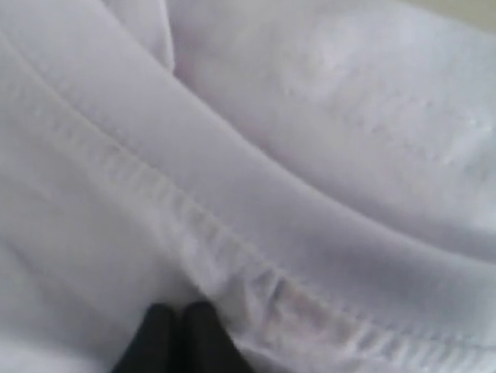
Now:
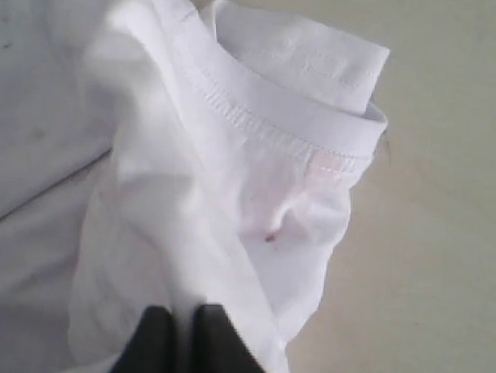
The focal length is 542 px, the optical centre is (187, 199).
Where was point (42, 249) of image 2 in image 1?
out of view
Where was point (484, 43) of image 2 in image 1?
out of view
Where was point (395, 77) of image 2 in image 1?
out of view
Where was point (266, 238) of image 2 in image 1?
out of view
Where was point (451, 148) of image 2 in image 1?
out of view
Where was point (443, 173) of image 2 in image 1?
out of view
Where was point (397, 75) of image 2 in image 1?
out of view
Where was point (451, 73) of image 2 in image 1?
out of view
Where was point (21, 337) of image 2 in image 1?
out of view
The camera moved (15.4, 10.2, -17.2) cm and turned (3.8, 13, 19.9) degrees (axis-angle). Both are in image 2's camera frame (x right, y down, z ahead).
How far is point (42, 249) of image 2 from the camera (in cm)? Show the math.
Same point in image 1: out of view, so can't triangulate
Estimated depth ≈ 25.1 cm
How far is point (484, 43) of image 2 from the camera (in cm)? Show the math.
Same point in image 1: out of view, so can't triangulate
Estimated depth ≈ 26.6 cm
